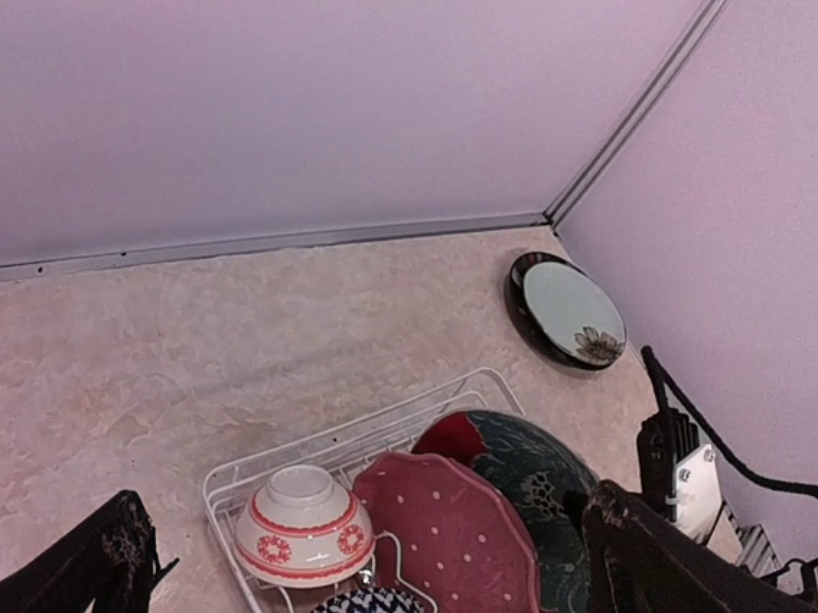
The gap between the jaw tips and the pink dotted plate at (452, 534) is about 10.8 in.
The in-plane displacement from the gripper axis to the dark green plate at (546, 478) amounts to 5.4 in right and 7.8 in down.
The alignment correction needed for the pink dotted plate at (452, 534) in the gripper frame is 2.6 in right and 8.8 in down.
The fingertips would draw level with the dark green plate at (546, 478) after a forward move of 6.7 in.
